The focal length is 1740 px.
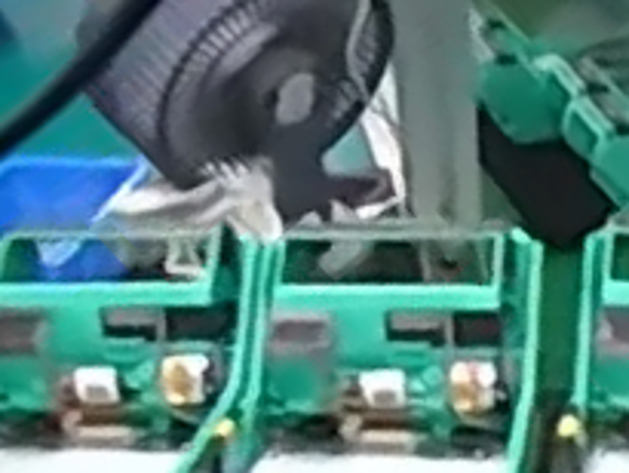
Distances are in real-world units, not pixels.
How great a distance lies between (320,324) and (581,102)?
0.64 m

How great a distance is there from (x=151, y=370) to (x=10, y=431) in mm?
41

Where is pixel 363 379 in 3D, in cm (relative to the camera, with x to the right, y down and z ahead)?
(1.3, 3.7, 45.6)

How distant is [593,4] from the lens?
160.0cm

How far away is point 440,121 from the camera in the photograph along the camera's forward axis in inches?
40.14

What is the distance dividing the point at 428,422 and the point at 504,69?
27.51 inches

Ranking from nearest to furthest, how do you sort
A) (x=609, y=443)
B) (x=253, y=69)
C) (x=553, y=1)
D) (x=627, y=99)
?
(x=609, y=443) < (x=253, y=69) < (x=627, y=99) < (x=553, y=1)

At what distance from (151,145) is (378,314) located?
0.50 m

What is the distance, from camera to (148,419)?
477 mm

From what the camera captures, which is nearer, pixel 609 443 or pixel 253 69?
pixel 609 443

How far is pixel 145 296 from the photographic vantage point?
0.48m

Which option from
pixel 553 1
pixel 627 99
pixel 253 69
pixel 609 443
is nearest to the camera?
pixel 609 443

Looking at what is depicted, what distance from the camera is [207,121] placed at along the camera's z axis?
3.036 feet

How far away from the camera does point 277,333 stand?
0.46 m

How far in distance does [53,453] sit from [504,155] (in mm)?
760

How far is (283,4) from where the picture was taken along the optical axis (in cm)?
86.9

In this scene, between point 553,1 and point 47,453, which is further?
point 553,1

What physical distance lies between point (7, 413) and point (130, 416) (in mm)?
35

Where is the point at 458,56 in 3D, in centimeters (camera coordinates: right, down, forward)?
(8.3, -10.4, 100.4)

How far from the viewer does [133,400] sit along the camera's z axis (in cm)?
47.6

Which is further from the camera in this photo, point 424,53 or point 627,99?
point 627,99

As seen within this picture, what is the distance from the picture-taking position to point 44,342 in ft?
1.57

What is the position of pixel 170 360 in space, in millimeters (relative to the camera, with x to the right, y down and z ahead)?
(-38, 33, 466)
